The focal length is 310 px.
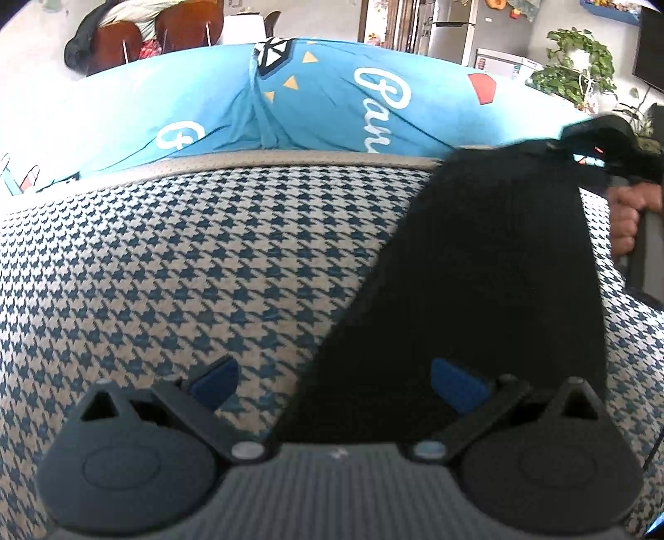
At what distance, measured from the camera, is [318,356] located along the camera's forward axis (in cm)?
19.6

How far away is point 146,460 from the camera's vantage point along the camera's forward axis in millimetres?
49

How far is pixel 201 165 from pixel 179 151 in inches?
1.98

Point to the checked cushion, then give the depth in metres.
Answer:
(208, 258), 0.251 metres

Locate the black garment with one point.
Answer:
[477,270]

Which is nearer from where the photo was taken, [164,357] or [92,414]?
[92,414]

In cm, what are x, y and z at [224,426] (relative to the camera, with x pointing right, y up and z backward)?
(-2.7, -3.3, -6.5)

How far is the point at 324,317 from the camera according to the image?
221 millimetres

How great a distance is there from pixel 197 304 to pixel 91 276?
13.0 cm

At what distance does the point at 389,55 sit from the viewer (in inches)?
13.89

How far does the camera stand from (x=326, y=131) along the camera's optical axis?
389 mm

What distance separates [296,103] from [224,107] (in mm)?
99

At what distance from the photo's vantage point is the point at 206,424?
65 mm

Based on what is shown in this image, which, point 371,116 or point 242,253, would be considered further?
point 371,116

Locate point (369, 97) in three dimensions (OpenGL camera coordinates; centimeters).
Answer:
(4.2, 26.4, -37.4)

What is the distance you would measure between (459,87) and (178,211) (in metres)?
0.431

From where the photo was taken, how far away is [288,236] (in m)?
0.276

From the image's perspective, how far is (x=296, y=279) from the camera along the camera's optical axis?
9.59 inches

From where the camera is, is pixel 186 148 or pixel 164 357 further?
pixel 186 148
